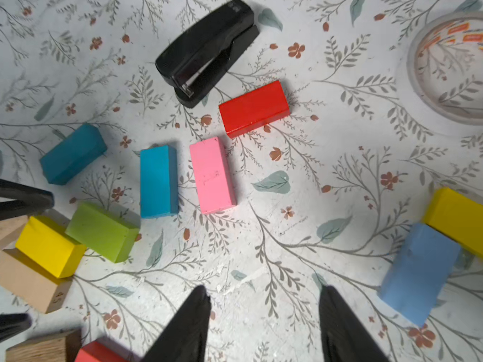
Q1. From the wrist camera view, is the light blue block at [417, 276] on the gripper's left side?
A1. no

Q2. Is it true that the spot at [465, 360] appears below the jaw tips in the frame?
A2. yes

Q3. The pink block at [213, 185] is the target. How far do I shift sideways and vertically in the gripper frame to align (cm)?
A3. 4.7 cm to the left / 2.0 cm down

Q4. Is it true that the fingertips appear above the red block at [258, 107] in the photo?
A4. no

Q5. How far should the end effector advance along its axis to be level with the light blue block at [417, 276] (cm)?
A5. 5.5 cm

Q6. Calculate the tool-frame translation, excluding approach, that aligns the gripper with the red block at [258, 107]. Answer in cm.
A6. 0.8 cm to the left / 3.4 cm up

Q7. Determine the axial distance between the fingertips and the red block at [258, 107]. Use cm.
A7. 15.0 cm

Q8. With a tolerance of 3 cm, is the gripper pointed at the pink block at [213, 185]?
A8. no

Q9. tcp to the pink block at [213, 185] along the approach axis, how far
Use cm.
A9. 11.3 cm

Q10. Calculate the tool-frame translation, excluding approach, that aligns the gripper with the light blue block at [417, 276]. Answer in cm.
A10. 10.6 cm to the right / 5.4 cm down

